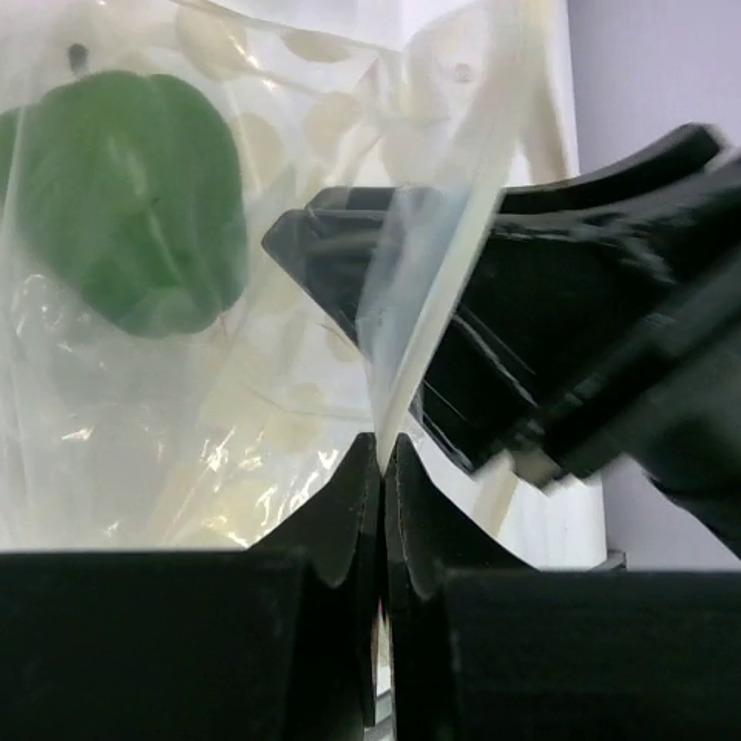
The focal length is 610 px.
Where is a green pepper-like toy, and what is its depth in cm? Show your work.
Pixel: (115, 170)
Edge pixels: (74, 83), (195, 331)
Apparent span = √((195 − 74)² + (331 − 83)²) = 276 px
Physical span ≈ 11.2 cm
Depth = focal length × physical span / apparent span = 610 × 11.2 / 276 = 24.8 cm
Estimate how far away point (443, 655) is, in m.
0.04
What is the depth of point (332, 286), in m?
0.15
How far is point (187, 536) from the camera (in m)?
0.27
